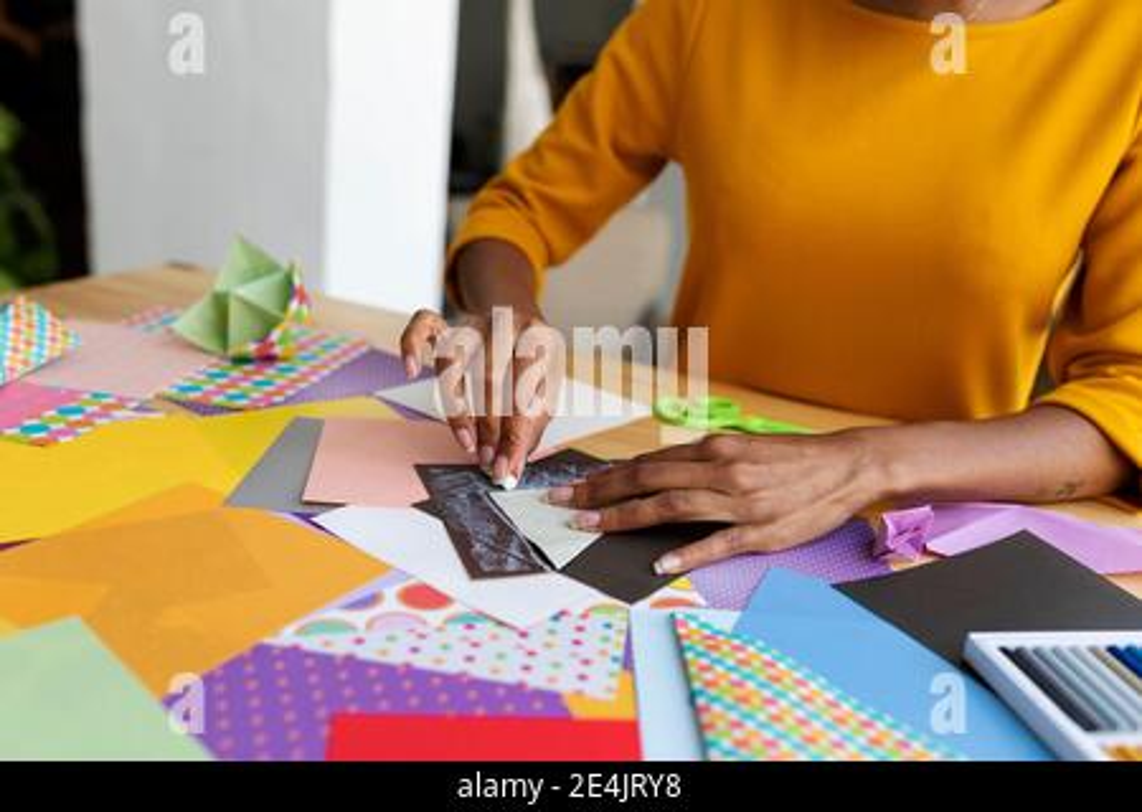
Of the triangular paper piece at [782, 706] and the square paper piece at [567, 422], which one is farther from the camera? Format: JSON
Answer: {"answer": "square paper piece"}
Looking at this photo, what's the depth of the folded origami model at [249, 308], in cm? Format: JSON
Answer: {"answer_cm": 106.9}
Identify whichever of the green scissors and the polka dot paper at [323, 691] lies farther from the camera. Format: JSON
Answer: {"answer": "green scissors"}
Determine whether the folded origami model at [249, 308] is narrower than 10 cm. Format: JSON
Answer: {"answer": true}
